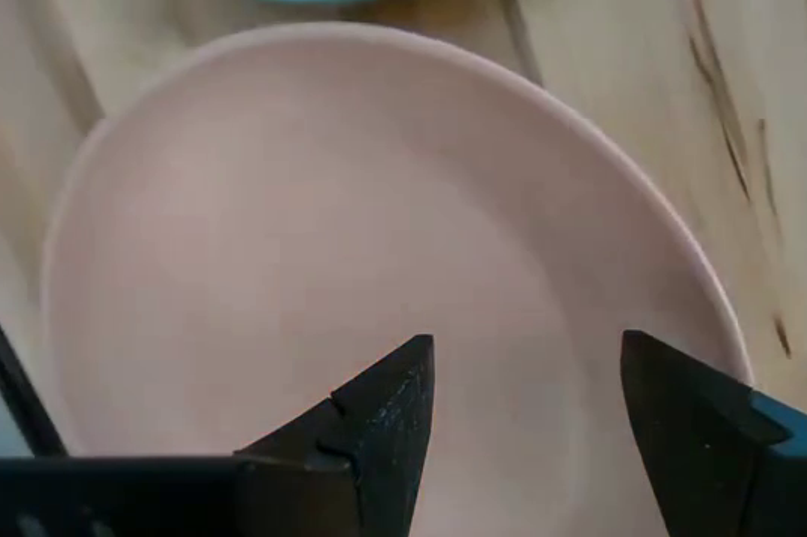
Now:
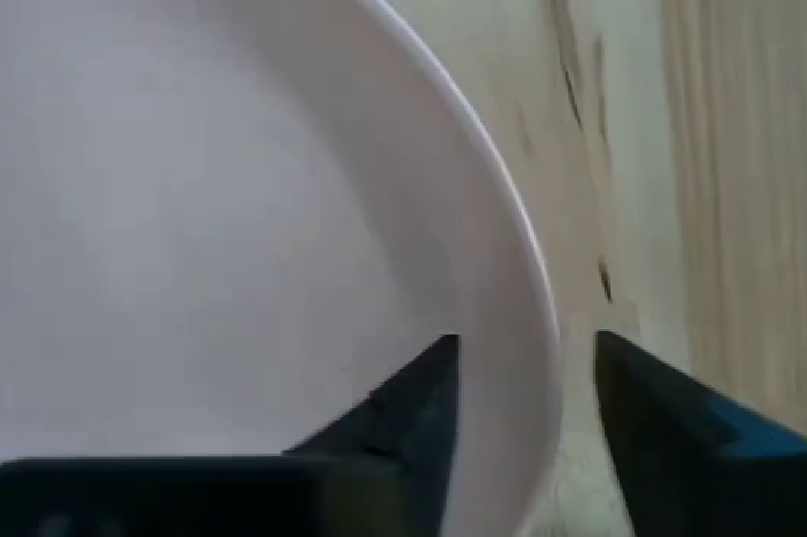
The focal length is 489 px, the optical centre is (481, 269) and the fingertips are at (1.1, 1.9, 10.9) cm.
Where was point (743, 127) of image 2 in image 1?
out of view
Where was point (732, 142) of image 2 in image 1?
out of view
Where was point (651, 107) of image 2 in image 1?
out of view
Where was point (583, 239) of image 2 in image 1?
[758, 298]
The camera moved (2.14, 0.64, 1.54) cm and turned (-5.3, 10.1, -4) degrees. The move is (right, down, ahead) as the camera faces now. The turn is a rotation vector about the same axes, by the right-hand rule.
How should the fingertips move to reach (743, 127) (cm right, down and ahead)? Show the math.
Same point in image 1: out of view, so can't triangulate
Depth by eye ≈ 10.0 cm
Right of the camera = (x - centre x) × depth / focal length = (743 - 481) × 10.0 / 489 = 5.4 cm
Down from the camera = (y - centre y) × depth / focal length = (127 - 269) × 10.0 / 489 = -2.9 cm
Offset = (right, down, depth) - fingertips = (5.4, -2.9, 10.0) - (1.1, 1.9, 10.9) = (4.3, -4.8, -0.9) cm
Between the fingers? no
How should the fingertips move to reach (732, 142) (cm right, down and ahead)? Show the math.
Same point in image 1: out of view, so can't triangulate
Depth by eye ≈ 10.1 cm
Right of the camera = (x - centre x) × depth / focal length = (732 - 481) × 10.1 / 489 = 5.2 cm
Down from the camera = (y - centre y) × depth / focal length = (142 - 269) × 10.1 / 489 = -2.6 cm
Offset = (right, down, depth) - fingertips = (5.2, -2.6, 10.1) - (1.1, 1.9, 10.9) = (4.1, -4.5, -0.8) cm
Between the fingers? no
